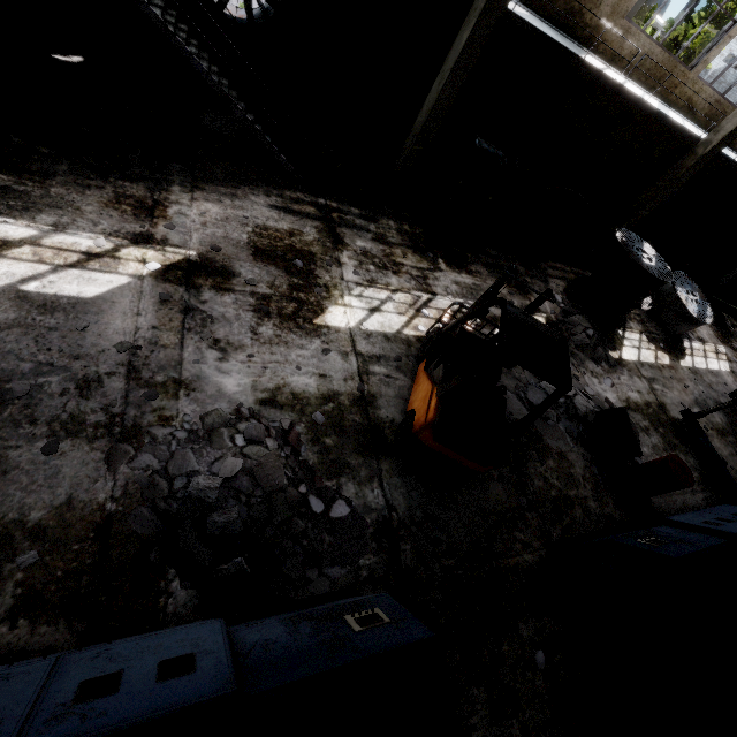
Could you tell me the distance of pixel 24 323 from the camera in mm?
4512

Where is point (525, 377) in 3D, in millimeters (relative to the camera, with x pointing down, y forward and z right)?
(190, 8109, 3459)

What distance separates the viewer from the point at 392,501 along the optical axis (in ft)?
17.3

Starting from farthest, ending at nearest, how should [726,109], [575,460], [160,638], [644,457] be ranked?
[726,109], [644,457], [575,460], [160,638]

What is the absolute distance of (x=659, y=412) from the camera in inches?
382

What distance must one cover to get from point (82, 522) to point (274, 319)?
361 centimetres

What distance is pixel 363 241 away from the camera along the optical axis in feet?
27.1

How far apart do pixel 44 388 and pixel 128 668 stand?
332cm

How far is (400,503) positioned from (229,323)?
12.3 feet

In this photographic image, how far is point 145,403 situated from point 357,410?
2897 millimetres

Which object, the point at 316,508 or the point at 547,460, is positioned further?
the point at 547,460

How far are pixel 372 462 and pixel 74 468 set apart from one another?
3575 millimetres

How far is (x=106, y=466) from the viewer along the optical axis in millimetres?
4086

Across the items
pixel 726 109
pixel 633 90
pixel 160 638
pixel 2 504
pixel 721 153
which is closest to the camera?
pixel 160 638

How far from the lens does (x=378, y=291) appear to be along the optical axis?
298 inches

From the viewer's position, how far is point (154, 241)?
234 inches

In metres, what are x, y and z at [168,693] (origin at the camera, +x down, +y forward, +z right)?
(1.93, 2.18, -1.18)

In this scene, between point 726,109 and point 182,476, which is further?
point 726,109

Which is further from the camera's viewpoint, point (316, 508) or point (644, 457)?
point (644, 457)

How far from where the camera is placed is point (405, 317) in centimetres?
751

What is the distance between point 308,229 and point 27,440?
5.76m

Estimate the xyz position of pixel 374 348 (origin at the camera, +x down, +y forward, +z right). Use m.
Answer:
(-0.37, 6.70, 0.12)

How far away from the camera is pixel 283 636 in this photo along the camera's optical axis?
2904 millimetres
